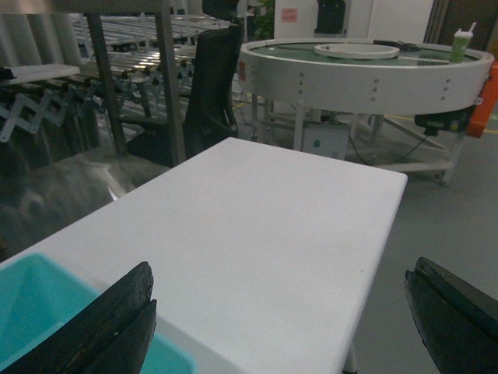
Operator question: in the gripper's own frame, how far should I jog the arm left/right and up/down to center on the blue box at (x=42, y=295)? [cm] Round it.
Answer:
left: 24 cm / down: 20 cm
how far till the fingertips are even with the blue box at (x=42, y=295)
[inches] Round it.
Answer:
7 in
